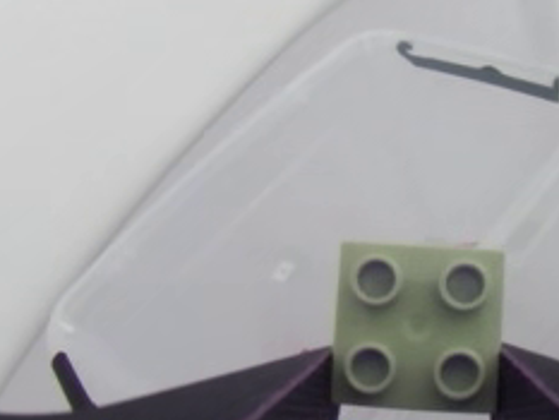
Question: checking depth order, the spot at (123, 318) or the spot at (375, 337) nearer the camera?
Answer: the spot at (375, 337)

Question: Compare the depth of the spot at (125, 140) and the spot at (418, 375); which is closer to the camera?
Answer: the spot at (418, 375)

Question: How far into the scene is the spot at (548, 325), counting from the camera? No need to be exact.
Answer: 32 cm

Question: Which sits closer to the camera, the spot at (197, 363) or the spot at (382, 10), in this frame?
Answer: the spot at (197, 363)

